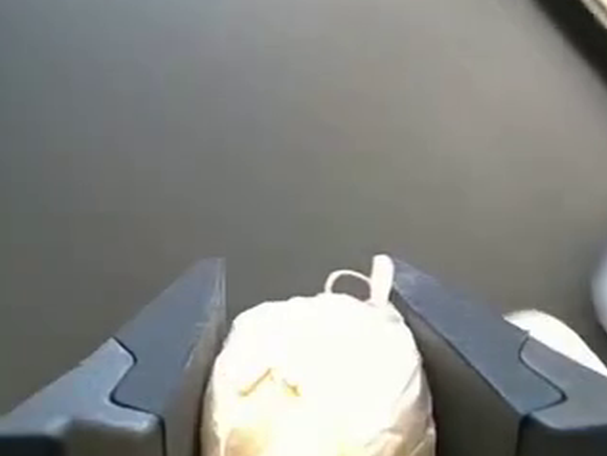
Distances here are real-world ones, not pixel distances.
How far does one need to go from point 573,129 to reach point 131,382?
15.09 inches

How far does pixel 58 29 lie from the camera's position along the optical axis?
10.66 inches

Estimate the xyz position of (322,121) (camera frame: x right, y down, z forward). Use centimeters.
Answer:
(0.9, -5.4, 31.5)

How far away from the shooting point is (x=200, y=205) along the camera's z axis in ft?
0.892

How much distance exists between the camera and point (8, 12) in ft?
0.864

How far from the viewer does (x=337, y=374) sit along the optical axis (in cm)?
8.1

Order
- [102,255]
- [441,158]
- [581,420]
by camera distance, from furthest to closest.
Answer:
[441,158]
[102,255]
[581,420]

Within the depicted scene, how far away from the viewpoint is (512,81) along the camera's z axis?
0.384 metres

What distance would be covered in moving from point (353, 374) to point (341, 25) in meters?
0.292

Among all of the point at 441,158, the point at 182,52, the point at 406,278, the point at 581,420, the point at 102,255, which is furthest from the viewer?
the point at 441,158

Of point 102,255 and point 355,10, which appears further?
point 355,10

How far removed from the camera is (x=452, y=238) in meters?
0.325

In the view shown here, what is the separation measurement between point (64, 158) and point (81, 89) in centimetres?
3.5

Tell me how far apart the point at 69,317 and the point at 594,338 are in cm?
26.4

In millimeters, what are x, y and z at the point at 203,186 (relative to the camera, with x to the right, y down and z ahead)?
(-45, -19, 276)

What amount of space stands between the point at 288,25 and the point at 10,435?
316 mm

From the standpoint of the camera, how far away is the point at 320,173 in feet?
0.998

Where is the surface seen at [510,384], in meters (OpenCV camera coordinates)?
(0.021, 0.016, 0.067)

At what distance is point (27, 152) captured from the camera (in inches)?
9.73

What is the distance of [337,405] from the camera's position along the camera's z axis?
0.078 meters

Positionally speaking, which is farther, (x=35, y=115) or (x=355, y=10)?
(x=355, y=10)

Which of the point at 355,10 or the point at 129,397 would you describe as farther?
the point at 355,10

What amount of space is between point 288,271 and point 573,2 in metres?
0.287
